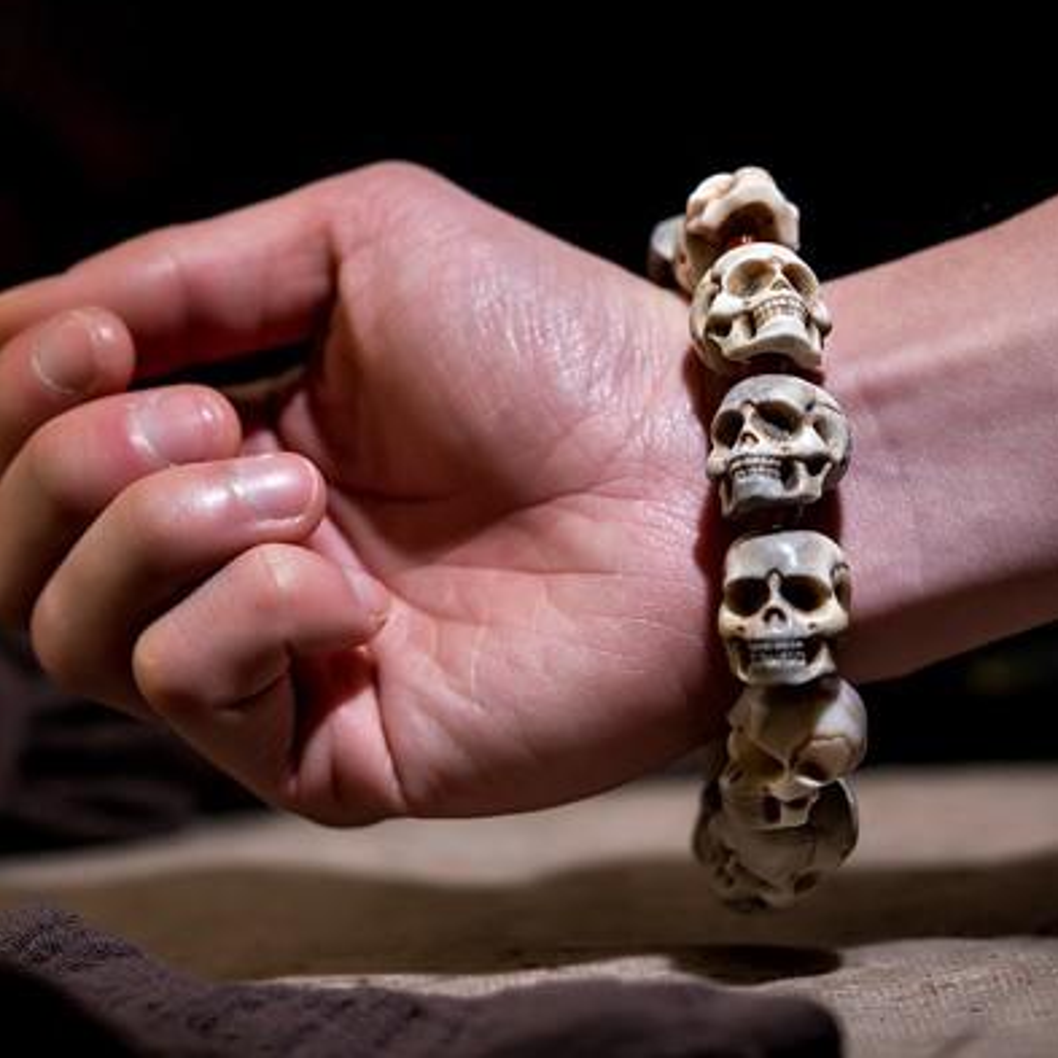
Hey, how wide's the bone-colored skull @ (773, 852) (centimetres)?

approximately 1.7 centimetres

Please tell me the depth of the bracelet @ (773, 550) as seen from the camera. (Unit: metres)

approximately 0.289 metres

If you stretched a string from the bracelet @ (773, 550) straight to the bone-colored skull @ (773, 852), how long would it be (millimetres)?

approximately 37 millimetres

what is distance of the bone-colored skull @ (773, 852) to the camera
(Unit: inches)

approximately 11.7 inches

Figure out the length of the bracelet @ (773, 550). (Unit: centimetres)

approximately 8.7 centimetres

